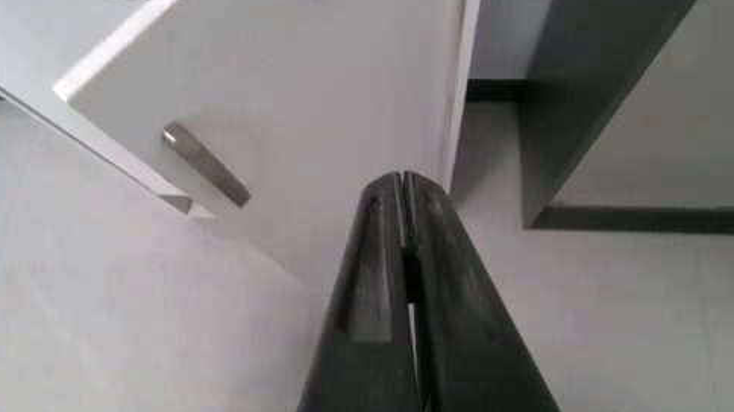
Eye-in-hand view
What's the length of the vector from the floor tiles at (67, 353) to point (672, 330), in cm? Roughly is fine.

About 125 cm.

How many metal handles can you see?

I can see one metal handle.

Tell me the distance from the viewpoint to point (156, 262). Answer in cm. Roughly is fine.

Depth: 109 cm.

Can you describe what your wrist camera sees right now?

I see a pale floor with white cabinet furniture and a dark grey panel beside it. A white door with a metal handle is swung out on the left. My dark gripper fingers reach up from the bottom of the view.

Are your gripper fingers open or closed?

Closed, or very nearly so

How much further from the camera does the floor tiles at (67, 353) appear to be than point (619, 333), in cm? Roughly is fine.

Roughly 15 cm farther from the camera.

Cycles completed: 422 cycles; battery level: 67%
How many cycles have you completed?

422 cycles

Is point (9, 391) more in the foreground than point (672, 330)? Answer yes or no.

no

